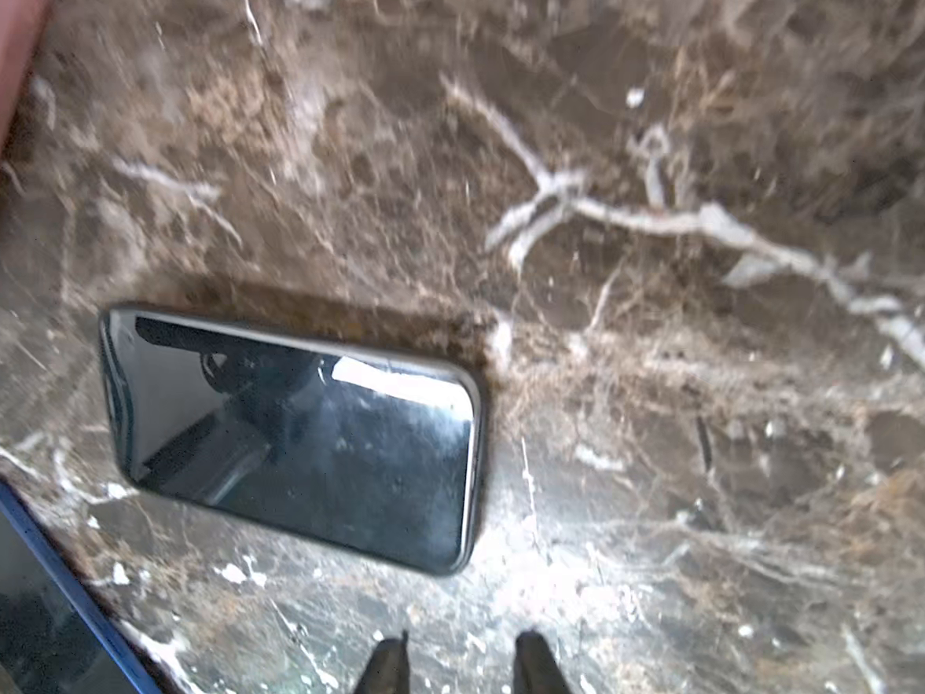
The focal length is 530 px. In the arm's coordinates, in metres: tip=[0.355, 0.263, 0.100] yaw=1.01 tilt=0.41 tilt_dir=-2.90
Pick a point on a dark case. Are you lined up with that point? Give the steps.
Dark case: at (112, 385)
Where the gripper would land: (533, 473)
Offset right in the image ≈ -0.162 m
Offset up in the image ≈ 0.021 m
Image right, in the arm's axes = (cos(yaw), sin(yaw)) = (cos(1.01), sin(1.01)) = (0.532, 0.847)
Image up, in the arm's axes = (-sin(yaw), cos(yaw)) = (-0.847, 0.532)
Move = offset right * image right + offset up * image up = -0.162 * (0.532, 0.847) + 0.021 * (-0.847, 0.532) = (-0.104, -0.126) m
Target = tip + move = (0.355, 0.263) + (-0.104, -0.126) = (0.251, 0.137) m
Distance to move = sqrt((-0.104)^2 + (-0.126)^2) = 0.163 m
Lined up (within 0.02 m)? 0.163 >= 0.02, so no
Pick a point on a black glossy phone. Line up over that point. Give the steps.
Black glossy phone: at (295, 442)
Where the gripper would land: (533, 473)
Offset right in the image ≈ -0.083 m
Offset up in the image ≈ 0.006 m
Image right, in the arm's axes = (cos(yaw), sin(yaw)) = (cos(1.01), sin(1.01)) = (0.532, 0.847)
Image up, in the arm's axes = (-sin(yaw), cos(yaw)) = (-0.847, 0.532)
Move = offset right * image right + offset up * image up = -0.083 * (0.532, 0.847) + 0.006 * (-0.847, 0.532) = (-0.049, -0.067) m
Target = tip + move = (0.355, 0.263) + (-0.049, -0.067) = (0.306, 0.196) m
Distance to move = sqrt((-0.049)^2 + (-0.067)^2) = 0.083 m
Lined up before the move (within 0.02 m)? 0.083 >= 0.02, so no
